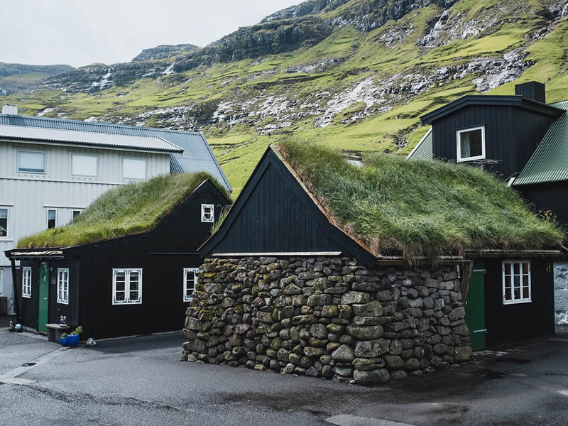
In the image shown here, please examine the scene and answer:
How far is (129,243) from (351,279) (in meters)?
11.9

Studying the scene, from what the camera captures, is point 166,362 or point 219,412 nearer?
point 219,412

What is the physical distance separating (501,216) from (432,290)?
560 centimetres

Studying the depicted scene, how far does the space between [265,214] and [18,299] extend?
52.9ft

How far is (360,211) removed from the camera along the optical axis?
1327 cm

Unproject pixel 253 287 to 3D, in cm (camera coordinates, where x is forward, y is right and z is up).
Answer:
(1447, -79, -191)

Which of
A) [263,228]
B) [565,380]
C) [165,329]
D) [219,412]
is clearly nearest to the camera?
[219,412]

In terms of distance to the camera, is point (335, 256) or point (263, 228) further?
point (263, 228)

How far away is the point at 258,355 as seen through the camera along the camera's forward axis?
14.1 m

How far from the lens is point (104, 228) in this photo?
834 inches

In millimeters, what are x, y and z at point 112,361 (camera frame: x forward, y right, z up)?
(16297, -4969, -4291)

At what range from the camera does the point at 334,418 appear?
9.12 metres

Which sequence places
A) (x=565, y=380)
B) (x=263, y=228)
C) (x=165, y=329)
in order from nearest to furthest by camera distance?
(x=565, y=380) → (x=263, y=228) → (x=165, y=329)

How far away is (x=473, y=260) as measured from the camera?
14.4 metres

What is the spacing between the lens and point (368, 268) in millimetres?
11875

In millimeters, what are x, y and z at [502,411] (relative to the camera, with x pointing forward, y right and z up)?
(9328, 3622, -3292)

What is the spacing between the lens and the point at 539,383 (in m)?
11.6

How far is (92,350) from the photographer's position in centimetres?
1856

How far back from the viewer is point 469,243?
1409 cm

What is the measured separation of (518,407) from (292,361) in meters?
5.06

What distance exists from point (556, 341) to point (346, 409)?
1060cm

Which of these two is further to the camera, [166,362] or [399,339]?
[166,362]

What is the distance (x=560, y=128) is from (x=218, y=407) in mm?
20008
